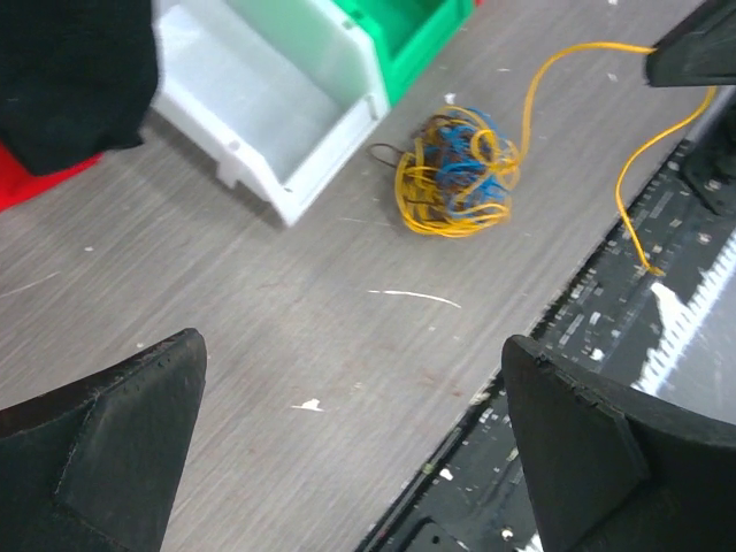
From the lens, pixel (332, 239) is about 38.3 centimeters away.
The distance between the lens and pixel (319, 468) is 36.3 centimeters.
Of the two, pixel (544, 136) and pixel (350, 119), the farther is pixel (544, 136).
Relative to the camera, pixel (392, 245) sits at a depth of 39.8 centimeters.
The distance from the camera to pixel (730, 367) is 49.7 centimeters.
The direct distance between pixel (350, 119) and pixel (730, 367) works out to 45.1 centimeters.
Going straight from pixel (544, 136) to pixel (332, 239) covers 22.5 centimeters.
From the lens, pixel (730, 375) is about 49.6 centimeters away.
